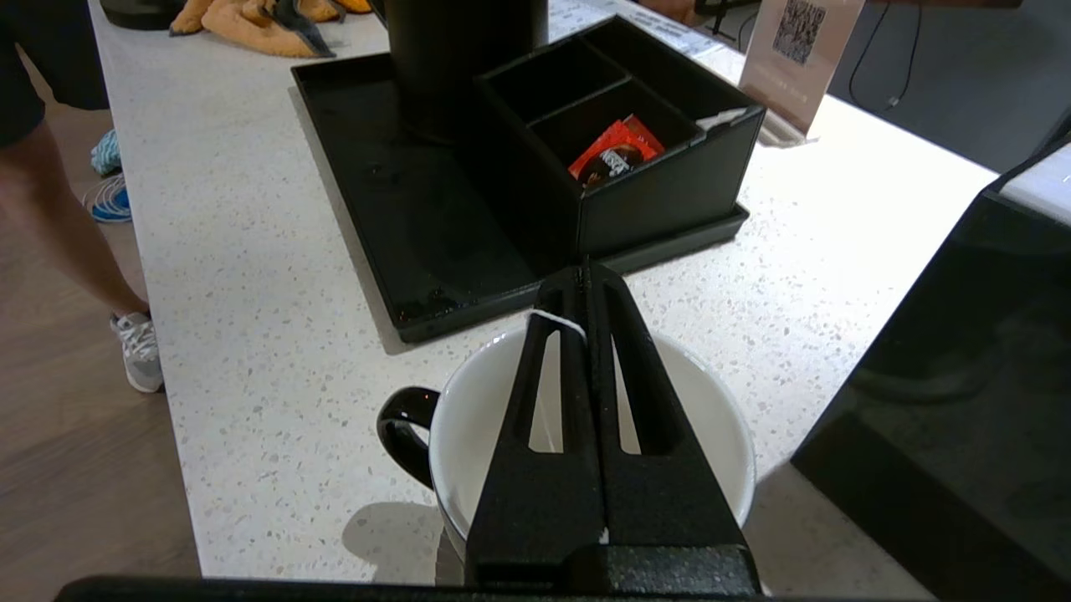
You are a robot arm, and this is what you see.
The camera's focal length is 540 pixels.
Question: In a depth map where nearer surfaces are rendered brighter, which of the black kettle or the cup would appear darker?
Answer: the black kettle

Question: Moving at the same steady speed straight from the camera, which could the gripper reach last, the cup or the black kettle?
Answer: the black kettle

